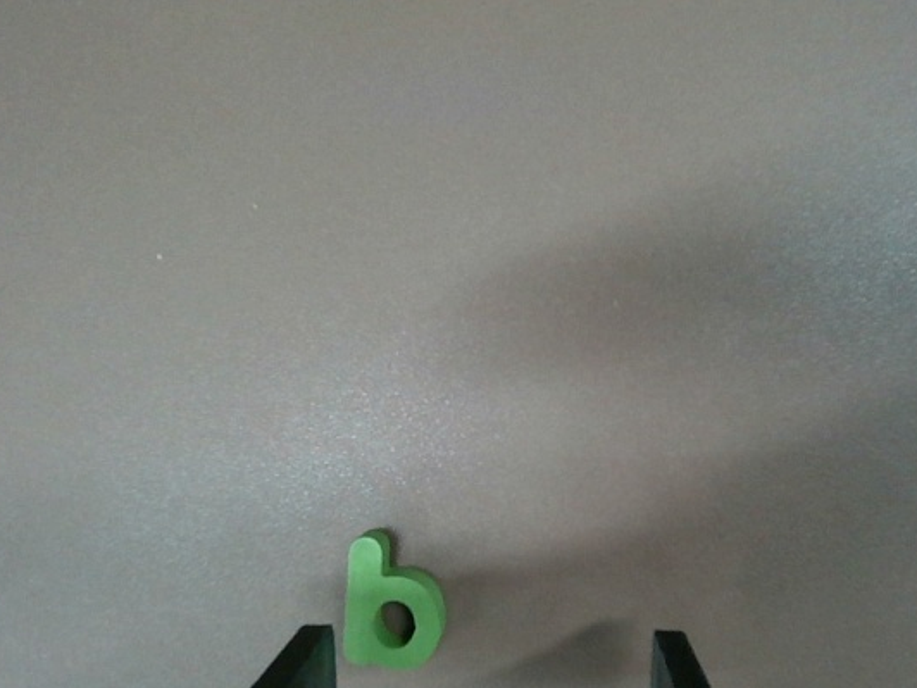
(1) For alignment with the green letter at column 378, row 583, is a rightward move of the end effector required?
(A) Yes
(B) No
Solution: B
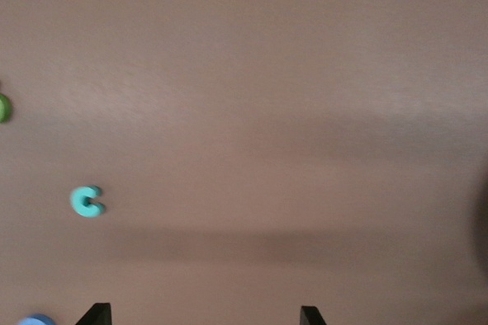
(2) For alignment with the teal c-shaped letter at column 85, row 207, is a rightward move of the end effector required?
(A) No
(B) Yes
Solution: A
